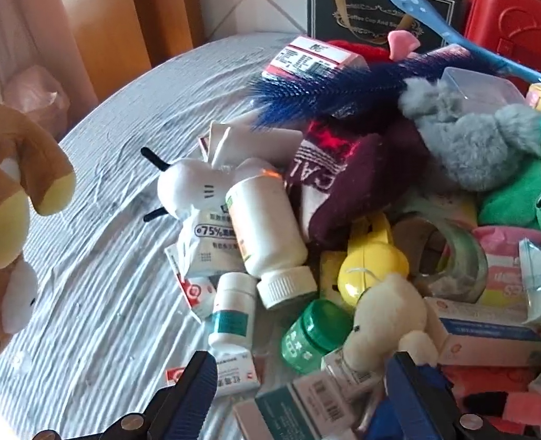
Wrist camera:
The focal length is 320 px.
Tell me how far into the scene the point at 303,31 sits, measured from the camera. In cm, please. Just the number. 65.7
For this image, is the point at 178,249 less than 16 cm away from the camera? nope
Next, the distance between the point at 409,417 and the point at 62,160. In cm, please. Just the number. 18.5
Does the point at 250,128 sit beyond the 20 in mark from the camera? nope
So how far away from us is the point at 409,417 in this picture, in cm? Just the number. 7.6
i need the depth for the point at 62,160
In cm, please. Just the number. 14.1
